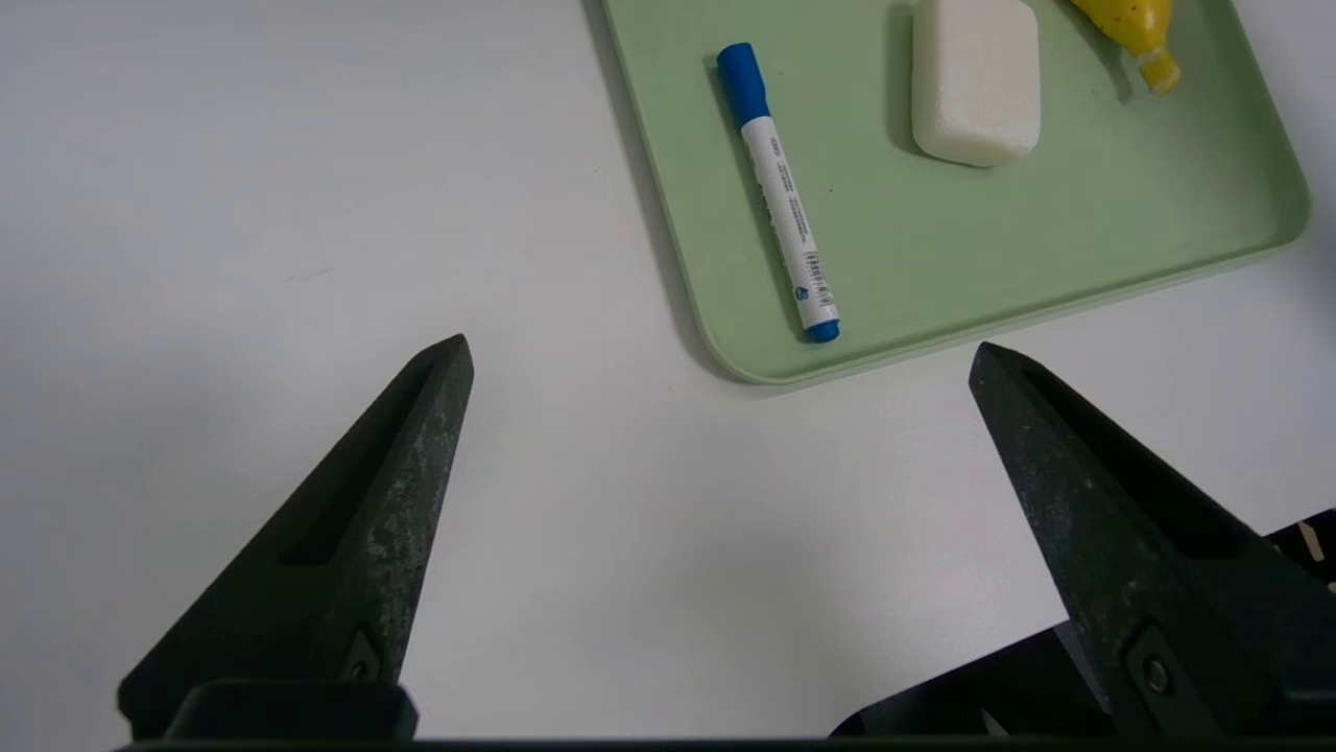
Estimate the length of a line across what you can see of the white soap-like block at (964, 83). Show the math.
Physical size ~ 6.4 cm
Edges: (912, 83), (1040, 83)
Size in pixels = 1040 - 912 = 128 px
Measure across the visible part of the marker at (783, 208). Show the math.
Physical size ~ 14.5 cm
Edges: (730, 45), (828, 342)
Size in pixels = sqrt((828 - 730)**2 + (342 - 45)**2) = 313 px
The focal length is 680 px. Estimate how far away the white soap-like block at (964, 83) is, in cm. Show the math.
Distance = focal length * physical size / size in pixels = 680 * 6.4 / 128 = 34.0 cm
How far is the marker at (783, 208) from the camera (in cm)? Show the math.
Distance = focal length * physical size / size in pixels = 680 * 14.5 / 313 = 31.5 cm
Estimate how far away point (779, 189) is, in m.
0.30
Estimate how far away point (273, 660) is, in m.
0.07
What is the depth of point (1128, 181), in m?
0.37
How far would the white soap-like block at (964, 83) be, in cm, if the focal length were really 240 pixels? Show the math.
Distance = focal length * physical size / size in pixels = 240 * 6.4 / 128 = 12.0 cm
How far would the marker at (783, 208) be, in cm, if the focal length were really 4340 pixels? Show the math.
Distance = focal length * physical size / size in pixels = 4340 * 14.5 / 313 = 201.1 cm
